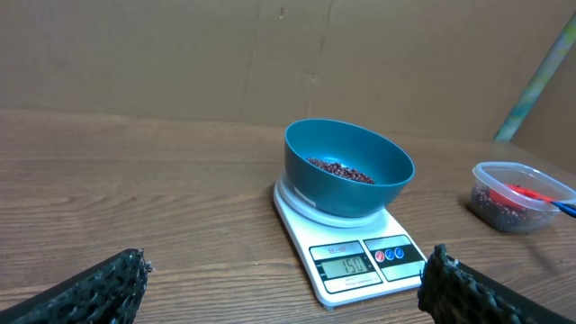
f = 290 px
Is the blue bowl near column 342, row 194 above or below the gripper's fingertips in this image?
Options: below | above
above
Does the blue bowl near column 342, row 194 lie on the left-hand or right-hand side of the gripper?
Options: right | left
right
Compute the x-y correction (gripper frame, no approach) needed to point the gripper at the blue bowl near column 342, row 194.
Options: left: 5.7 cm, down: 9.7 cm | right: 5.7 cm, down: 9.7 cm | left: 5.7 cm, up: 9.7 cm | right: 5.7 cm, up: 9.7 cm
right: 5.7 cm, down: 9.7 cm
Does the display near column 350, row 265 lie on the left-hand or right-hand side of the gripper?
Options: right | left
right
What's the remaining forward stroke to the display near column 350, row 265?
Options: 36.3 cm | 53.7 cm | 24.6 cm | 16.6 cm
16.6 cm
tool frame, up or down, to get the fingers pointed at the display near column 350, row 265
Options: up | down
down
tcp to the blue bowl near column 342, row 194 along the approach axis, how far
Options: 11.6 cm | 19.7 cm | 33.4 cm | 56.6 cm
19.7 cm
